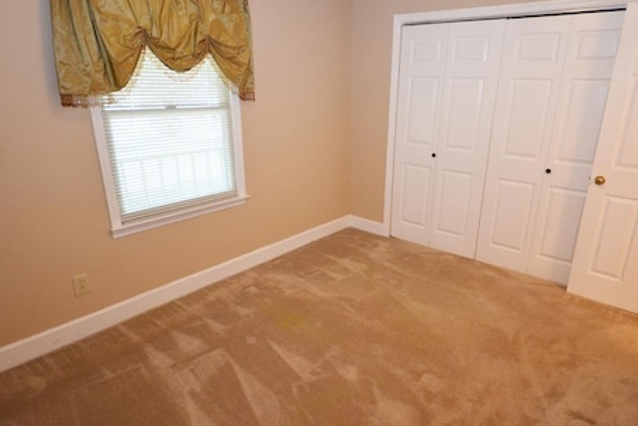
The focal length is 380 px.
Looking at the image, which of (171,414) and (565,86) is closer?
(171,414)

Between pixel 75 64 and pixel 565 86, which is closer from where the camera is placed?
pixel 75 64

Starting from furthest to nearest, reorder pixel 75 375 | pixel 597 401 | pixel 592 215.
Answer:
pixel 592 215 → pixel 75 375 → pixel 597 401

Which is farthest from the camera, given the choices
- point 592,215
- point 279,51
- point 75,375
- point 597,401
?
point 279,51

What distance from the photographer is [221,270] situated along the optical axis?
10.3ft

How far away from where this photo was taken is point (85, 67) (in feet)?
6.96

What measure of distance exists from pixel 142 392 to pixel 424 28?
3.41 metres

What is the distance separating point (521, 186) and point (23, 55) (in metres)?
3.40

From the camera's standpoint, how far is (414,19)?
10.8 feet

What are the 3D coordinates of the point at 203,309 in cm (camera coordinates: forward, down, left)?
(274, 69, 81)

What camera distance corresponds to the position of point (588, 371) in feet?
6.61

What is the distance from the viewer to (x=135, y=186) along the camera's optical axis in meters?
2.56

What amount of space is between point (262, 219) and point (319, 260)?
0.64 m

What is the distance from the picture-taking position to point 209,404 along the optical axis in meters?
1.93

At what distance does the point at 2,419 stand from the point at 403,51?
3721mm

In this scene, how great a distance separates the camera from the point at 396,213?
3.94m

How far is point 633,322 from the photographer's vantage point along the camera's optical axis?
8.00 feet

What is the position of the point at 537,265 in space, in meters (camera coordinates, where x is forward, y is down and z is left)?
(3.06, 0.45, -1.87)

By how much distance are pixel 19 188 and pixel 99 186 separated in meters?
0.37

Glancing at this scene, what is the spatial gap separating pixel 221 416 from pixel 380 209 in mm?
2671

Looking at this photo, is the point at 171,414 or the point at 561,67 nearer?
the point at 171,414

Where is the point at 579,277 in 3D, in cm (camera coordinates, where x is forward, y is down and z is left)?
(273, 49, -201)

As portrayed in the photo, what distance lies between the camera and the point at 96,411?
192 cm
